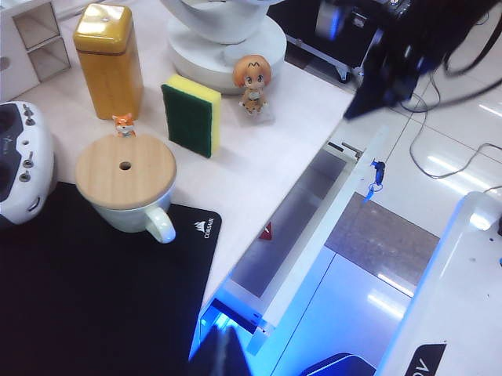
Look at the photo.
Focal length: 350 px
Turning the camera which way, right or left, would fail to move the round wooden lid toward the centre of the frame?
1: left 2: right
2
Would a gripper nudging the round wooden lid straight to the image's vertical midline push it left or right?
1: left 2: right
2
